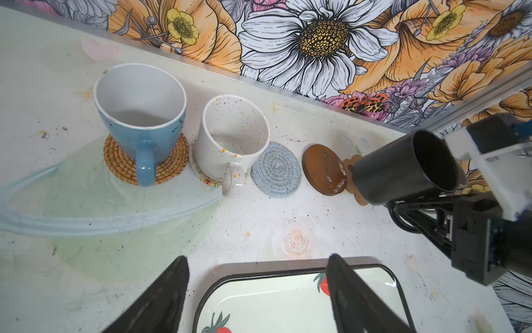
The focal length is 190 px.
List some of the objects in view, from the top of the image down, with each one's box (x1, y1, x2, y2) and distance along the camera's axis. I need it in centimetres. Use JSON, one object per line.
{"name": "blue mug", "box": [93, 63, 186, 187], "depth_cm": 23.8}
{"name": "white speckled mug", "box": [195, 95, 270, 196], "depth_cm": 31.4}
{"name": "brown round coaster", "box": [104, 133, 189, 185], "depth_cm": 25.1}
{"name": "colorful beaded coaster", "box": [189, 141, 222, 187], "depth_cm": 28.8}
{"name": "gray woven coaster", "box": [251, 142, 302, 198], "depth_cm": 34.9}
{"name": "brown round coaster", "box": [302, 144, 347, 196], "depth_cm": 39.6}
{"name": "brown round coaster", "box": [342, 155, 369, 206], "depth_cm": 44.2}
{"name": "white tray", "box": [193, 265, 415, 333], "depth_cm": 26.4}

